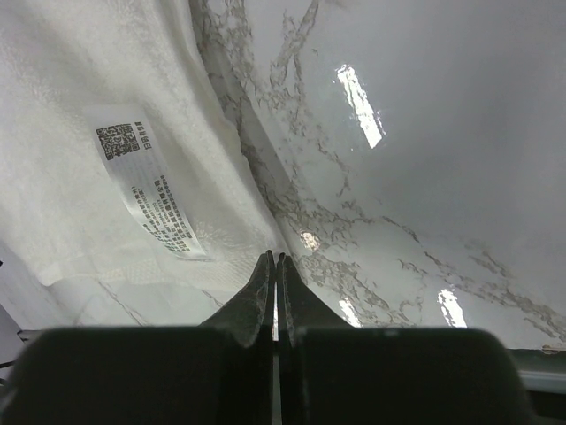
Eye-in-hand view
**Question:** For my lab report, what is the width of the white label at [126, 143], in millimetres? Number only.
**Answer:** 21

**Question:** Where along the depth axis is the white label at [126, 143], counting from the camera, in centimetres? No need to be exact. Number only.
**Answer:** 15

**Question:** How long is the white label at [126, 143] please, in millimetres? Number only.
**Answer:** 73

